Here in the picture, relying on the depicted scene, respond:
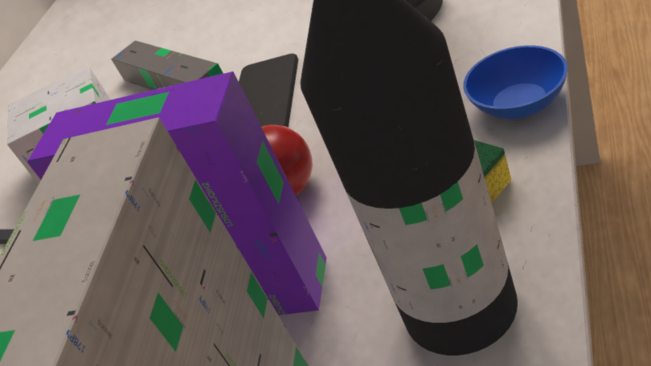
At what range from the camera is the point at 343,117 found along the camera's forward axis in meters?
0.424

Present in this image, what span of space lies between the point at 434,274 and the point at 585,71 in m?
1.105

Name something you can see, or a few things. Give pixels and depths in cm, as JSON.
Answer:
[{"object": "box", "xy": [161, 66], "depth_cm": 97.1}, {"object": "bowl", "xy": [516, 81], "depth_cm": 76.0}, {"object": "phone", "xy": [271, 88], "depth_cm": 90.0}]

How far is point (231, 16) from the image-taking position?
1.095 m

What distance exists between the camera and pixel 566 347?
53.6cm

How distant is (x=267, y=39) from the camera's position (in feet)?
3.310

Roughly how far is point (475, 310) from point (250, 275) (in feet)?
0.527

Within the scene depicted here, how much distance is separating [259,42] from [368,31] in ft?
2.045

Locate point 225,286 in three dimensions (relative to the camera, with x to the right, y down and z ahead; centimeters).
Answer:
(-5.8, 5.9, 44.3)

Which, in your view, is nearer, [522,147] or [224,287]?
[224,287]

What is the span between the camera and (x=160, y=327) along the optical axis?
14.51 inches

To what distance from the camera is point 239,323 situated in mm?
451

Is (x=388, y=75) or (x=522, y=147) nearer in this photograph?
(x=388, y=75)

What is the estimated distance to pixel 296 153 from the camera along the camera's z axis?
2.347ft

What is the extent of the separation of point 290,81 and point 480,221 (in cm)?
45.0

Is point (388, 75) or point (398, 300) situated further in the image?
point (398, 300)

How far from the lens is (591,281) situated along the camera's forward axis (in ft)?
4.671

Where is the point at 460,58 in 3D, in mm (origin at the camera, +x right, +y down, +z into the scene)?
(145, -134, 831)
